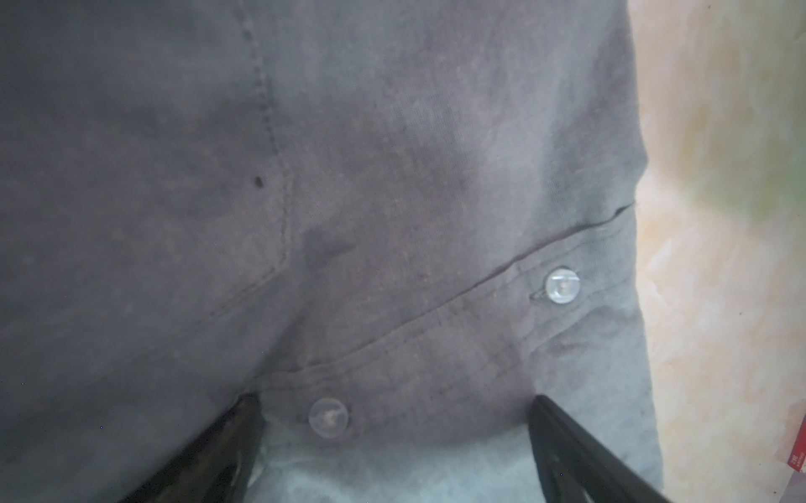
remaining stroke from the jaw tips to the grey cloth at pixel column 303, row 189: 0.5 inches
the grey cloth side relative to gripper (left/right): left
Cam-frame end effector up/down to face the grey cloth: up
